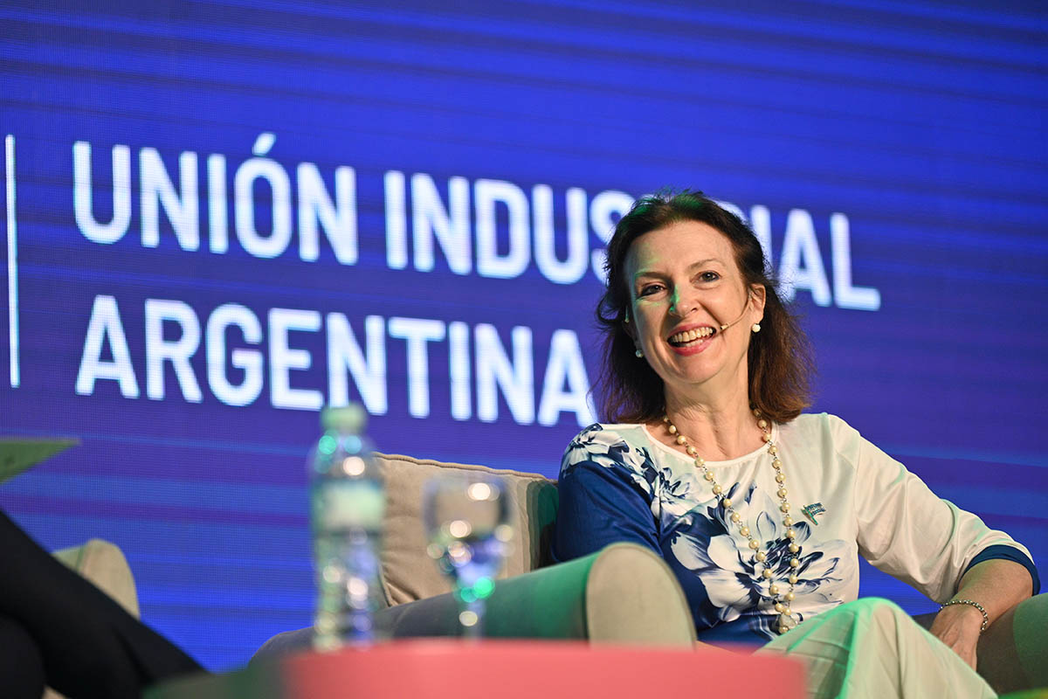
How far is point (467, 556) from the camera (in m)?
4.135
